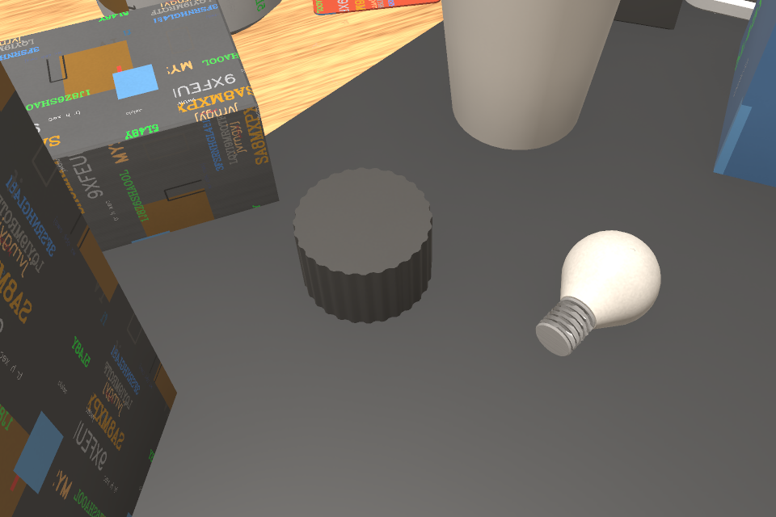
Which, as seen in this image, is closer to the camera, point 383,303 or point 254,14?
point 383,303

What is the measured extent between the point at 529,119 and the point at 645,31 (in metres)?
0.085

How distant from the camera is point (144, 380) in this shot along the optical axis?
0.663 feet

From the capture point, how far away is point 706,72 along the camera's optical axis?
29.9cm

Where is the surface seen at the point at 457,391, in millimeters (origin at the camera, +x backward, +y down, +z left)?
(-223, 37, -19)

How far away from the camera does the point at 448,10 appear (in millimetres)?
247

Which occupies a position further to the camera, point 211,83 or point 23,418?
point 211,83

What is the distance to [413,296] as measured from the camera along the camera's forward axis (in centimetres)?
23.8

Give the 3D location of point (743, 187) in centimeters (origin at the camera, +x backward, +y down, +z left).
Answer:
(-26.4, -2.3, -11.7)

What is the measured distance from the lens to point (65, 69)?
245 mm

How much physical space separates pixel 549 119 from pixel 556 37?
0.124 feet

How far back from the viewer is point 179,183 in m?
0.246

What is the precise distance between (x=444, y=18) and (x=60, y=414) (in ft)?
0.543

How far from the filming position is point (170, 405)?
0.725ft

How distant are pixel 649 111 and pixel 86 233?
0.669 feet

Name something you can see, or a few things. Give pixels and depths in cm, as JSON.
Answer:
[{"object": "cap", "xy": [364, 244], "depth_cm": 22.4}, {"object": "box", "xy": [146, 118], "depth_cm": 23.1}]

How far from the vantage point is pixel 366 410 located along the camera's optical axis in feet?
0.723
